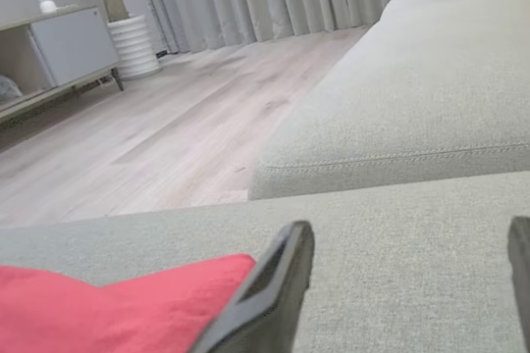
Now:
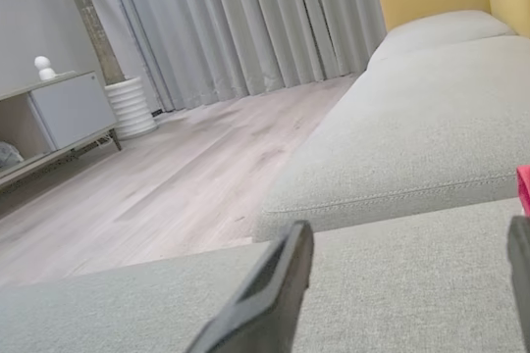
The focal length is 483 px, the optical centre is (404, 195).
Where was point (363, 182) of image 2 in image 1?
[371, 141]
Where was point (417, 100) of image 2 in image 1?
[434, 54]
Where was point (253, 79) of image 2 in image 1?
[261, 25]
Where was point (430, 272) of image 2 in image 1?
[446, 252]
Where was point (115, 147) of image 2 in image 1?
[117, 87]
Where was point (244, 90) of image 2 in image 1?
[252, 36]
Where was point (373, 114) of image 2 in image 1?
[385, 66]
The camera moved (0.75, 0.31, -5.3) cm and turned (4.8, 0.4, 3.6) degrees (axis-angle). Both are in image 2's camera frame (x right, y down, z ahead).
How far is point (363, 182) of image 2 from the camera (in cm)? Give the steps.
Match in image 1: (371, 141)
Lens distortion: small
Corrected for the turn = (371, 141) rotated by (-4.8, -0.4, -3.6) degrees = (366, 184)
Shift in x = 366 - 363 = 3 px, too small to triangulate
Depth ≈ 63.2 cm
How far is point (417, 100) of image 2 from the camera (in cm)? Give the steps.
Match in image 1: (434, 54)
Lens distortion: small
Corrected for the turn = (434, 54) rotated by (-4.8, -0.4, -3.6) degrees = (423, 96)
Shift in x = 423 - 417 = 6 px, too small to triangulate
Depth ≈ 88.0 cm
